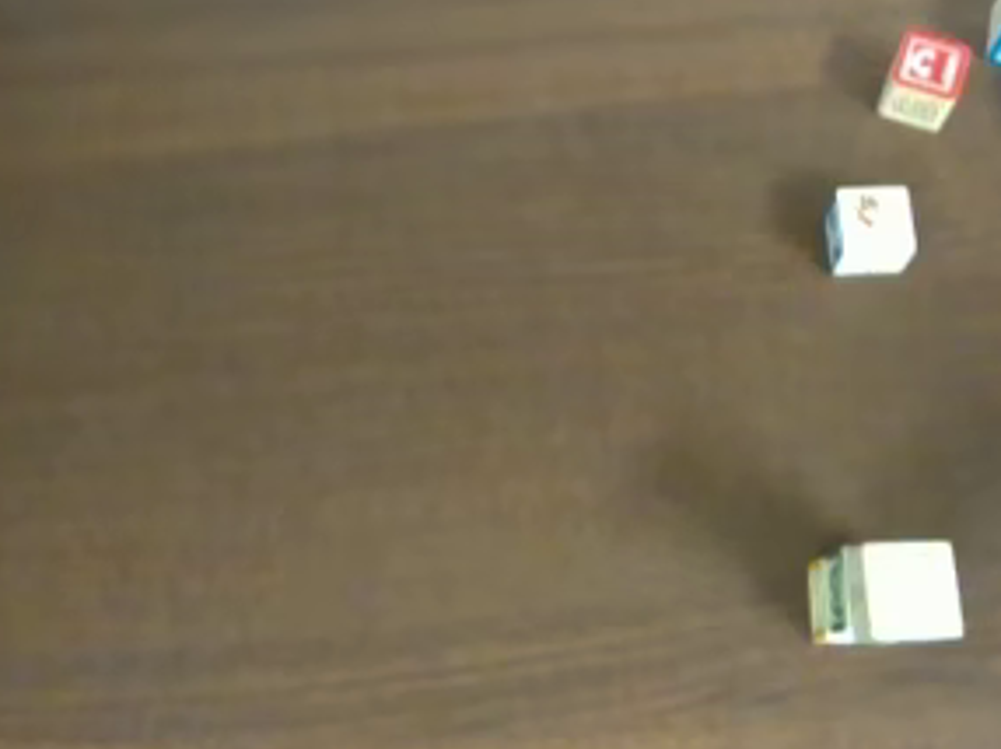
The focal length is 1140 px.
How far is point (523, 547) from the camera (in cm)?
47.9
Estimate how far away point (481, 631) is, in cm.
46.8
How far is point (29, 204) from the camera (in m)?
0.557
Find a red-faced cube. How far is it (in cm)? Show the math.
Location: (932, 68)
Opposite edges: (913, 123), (941, 37)
Size in pixels = √((941 − 913)² + (123 − 37)²) = 90 px
Real size ≈ 4.1 cm
Depth = focal length × real size / size in pixels = 1140 × 4.1 / 90 = 51.9 cm
